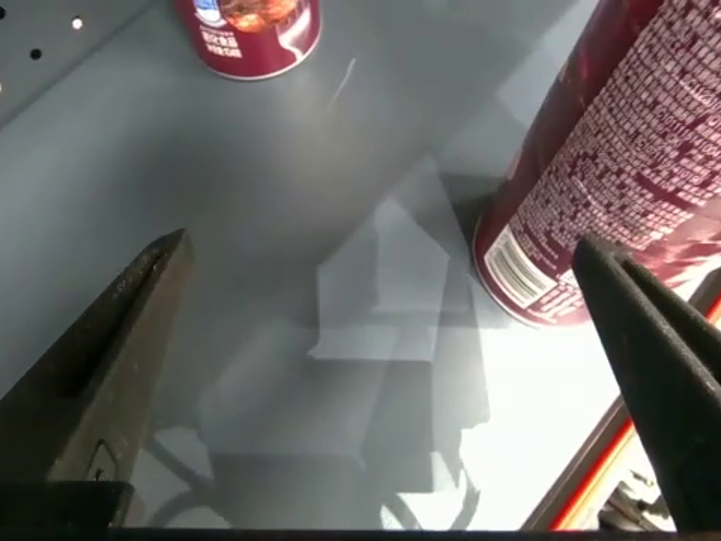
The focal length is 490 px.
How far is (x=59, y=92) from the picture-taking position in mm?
231

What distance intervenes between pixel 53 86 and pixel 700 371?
27.6 cm

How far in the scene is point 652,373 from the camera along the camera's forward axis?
95mm

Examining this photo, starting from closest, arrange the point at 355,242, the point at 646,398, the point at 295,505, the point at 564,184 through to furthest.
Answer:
1. the point at 646,398
2. the point at 564,184
3. the point at 295,505
4. the point at 355,242

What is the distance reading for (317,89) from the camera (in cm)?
22.8

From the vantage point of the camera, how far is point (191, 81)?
231 millimetres

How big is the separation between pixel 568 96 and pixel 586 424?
0.12 m

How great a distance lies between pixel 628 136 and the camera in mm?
100

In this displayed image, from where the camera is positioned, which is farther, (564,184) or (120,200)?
(120,200)

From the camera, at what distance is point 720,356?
0.292 ft

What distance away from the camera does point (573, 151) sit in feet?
0.38

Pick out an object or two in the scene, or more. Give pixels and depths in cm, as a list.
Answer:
- back can (247, 33): 20.8 cm

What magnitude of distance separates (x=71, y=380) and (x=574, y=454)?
0.16 metres

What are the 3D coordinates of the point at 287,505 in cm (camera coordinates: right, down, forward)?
(-2.6, 8.4, 17.3)

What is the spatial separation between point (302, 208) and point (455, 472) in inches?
4.71

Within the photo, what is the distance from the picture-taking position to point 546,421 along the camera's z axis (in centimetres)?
18.0

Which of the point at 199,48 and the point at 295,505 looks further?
the point at 199,48

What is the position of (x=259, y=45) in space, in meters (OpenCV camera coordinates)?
(-0.045, -0.099, 0.215)
